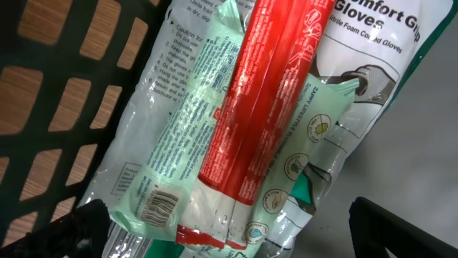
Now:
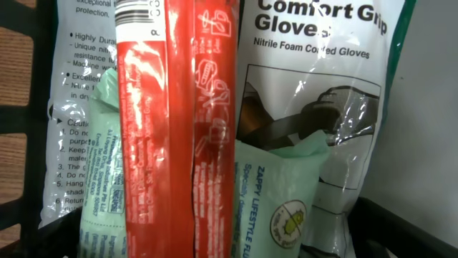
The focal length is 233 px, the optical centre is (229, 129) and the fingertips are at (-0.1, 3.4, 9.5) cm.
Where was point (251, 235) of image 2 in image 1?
[295, 127]
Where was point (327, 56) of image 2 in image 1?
[373, 43]
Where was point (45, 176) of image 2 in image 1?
[148, 60]
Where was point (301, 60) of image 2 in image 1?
[354, 40]
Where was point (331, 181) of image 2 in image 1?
[345, 126]
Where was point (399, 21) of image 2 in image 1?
[429, 37]
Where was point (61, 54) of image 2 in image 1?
out of view
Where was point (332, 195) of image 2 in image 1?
[342, 135]
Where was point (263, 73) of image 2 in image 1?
[325, 41]
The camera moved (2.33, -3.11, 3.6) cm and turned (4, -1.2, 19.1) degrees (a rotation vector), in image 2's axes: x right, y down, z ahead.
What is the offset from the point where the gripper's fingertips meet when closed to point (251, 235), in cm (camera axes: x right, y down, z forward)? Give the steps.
Match in image 1: (295, 127)
Lens distortion: small
Corrected for the turn = (295, 127) rotated by (-4, 1.2, -19.1) degrees = (298, 121)
Parallax in y = 121 - 235 = -114 px
Pixels from centre = 121 - 129 = -8 px
Depth = (focal length * move down - pixels from centre * move ahead) / parallax = (233 * (-3.11) - (-8) * 3.6) / (-114) = (-724.63 - (-28.8)) / (-114) = -695.83 / (-114) = 6.1 cm
Right of the camera = (x - centre x) * depth / focal length = (251 - 229) * 6.1 / 233 = 0.6 cm
Down from the camera = (y - centre y) * depth / focal length = (235 - 129) * 6.1 / 233 = 2.8 cm
From the fingertips = (right, down, depth) - fingertips = (0.6, 2.8, 6.1) - (-0.1, 3.4, 9.5) = (0.7, -0.6, -3.4) cm
Between the fingers? no
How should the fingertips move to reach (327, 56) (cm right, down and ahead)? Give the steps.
Match in image 1: (373, 43)
Lens distortion: small
Corrected for the turn = (373, 43) rotated by (-4, 1.2, -19.1) degrees = (342, 18)
Parallax in y = 18 - 56 = -38 px
Pixels from centre = 18 - 129 = -111 px
Depth = (focal length * move down - pixels from centre * move ahead) / parallax = (233 * (-3.11) - (-111) * 3.6) / (-38) = (-724.63 - (-399.6)) / (-38) = -325.03 / (-38) = 8.6 cm
Right of the camera = (x - centre x) * depth / focal length = (327 - 229) * 8.6 / 233 = 3.6 cm
Down from the camera = (y - centre y) * depth / focal length = (56 - 129) * 8.6 / 233 = -2.7 cm
From the fingertips = (right, down, depth) - fingertips = (3.6, -2.7, 8.6) - (-0.1, 3.4, 9.5) = (3.7, -6.1, -0.9) cm
Between the fingers? no
